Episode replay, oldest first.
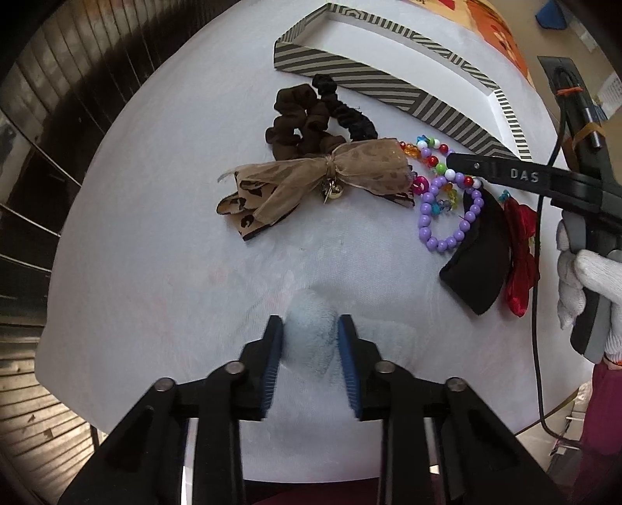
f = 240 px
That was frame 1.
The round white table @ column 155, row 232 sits 5.5 in from the camera.
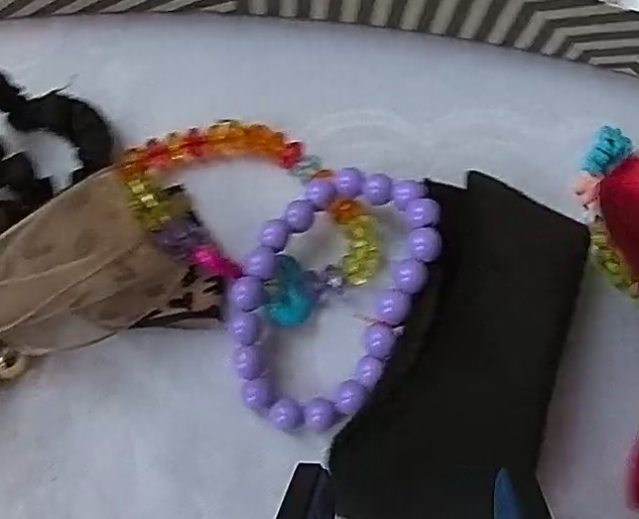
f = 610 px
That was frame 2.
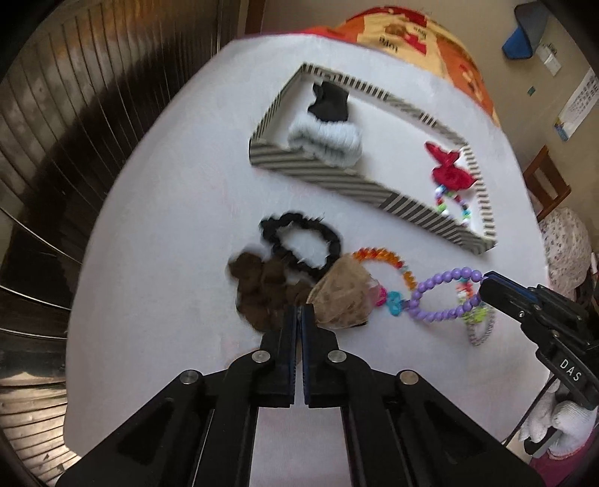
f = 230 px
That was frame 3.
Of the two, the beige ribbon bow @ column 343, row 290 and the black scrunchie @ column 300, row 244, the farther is the black scrunchie.
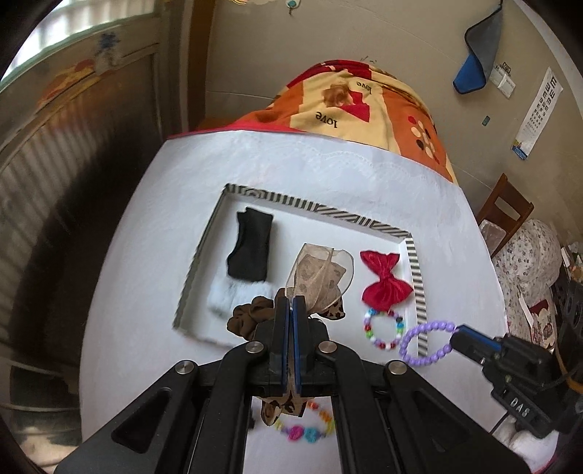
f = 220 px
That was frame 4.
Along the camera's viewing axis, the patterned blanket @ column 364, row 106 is 17.7 in out.
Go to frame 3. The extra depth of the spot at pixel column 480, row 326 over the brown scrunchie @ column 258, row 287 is 2.0 in.
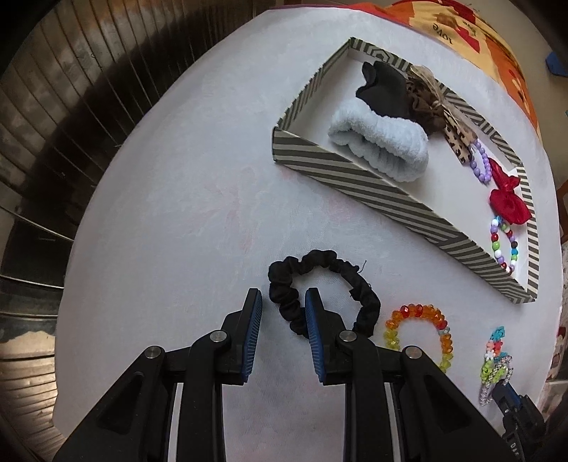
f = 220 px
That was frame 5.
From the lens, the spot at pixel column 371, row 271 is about 5.6 in away.
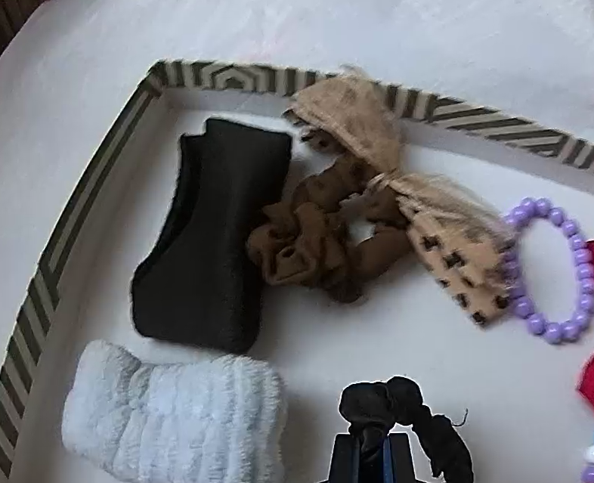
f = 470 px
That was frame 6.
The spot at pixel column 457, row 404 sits 6.8 in from the camera.
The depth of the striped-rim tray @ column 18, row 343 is 6.1 in.
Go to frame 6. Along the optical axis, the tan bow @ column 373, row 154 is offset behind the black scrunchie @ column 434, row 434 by 3.0 in.
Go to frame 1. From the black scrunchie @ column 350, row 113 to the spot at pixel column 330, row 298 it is 5.1 in.
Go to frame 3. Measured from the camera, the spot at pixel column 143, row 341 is 5.8 in away.
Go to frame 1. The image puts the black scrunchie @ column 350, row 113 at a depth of 5.8 in.
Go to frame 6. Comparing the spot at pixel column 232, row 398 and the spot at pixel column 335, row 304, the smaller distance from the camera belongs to the spot at pixel column 232, row 398.
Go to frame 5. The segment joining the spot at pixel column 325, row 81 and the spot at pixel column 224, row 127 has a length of 4.4 in.
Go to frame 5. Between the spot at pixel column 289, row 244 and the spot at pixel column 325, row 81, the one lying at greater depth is the spot at pixel column 325, row 81.
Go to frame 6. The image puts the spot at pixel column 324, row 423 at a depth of 6.7 in.
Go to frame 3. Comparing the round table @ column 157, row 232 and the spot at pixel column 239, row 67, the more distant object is the spot at pixel column 239, row 67.
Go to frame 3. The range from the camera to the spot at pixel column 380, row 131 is 11.7 in.
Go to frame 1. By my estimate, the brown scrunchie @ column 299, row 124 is 5.7 in from the camera.
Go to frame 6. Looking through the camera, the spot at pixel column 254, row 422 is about 5.4 in away.
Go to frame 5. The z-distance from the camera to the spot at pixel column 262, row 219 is 5.7 in.
